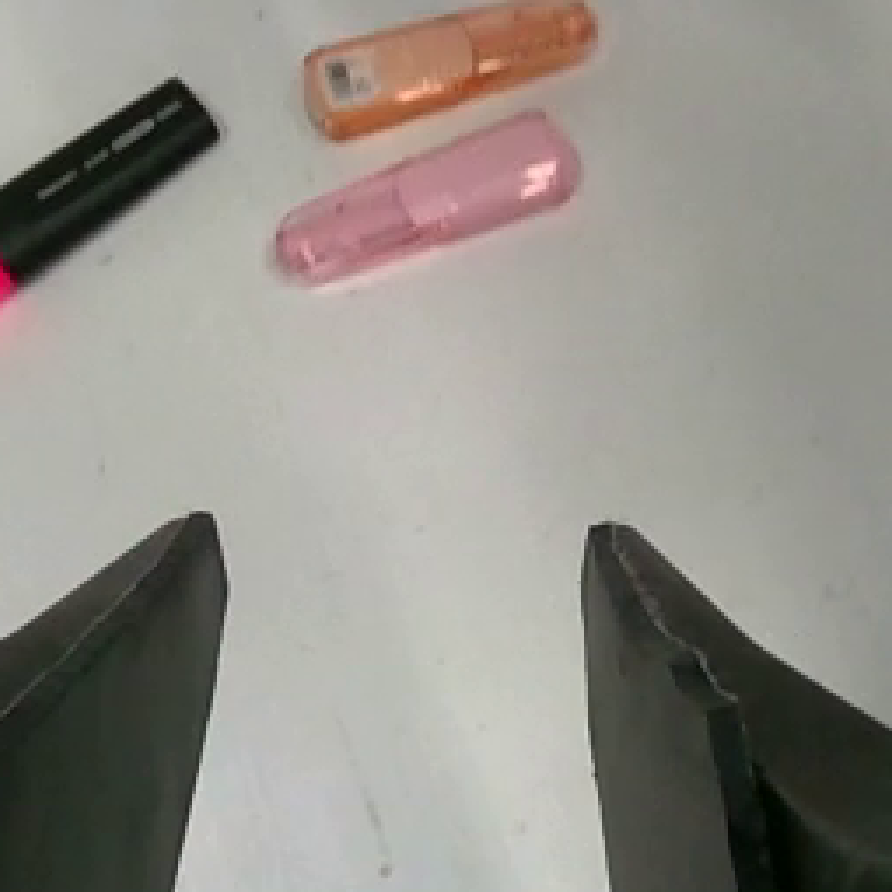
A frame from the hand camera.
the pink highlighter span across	24 mm
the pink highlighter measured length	87 mm
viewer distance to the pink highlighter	379 mm
